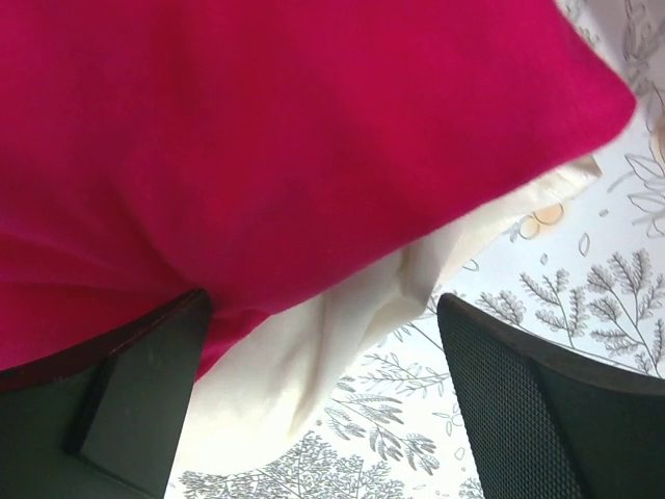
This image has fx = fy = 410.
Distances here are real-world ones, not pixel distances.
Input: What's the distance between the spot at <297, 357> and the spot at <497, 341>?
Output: ~98 millimetres.
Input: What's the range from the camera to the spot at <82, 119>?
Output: ~125 millimetres.
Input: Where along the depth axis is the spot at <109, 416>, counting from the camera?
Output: ~82 millimetres.
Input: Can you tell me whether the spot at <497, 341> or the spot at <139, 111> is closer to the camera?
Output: The spot at <497, 341>.
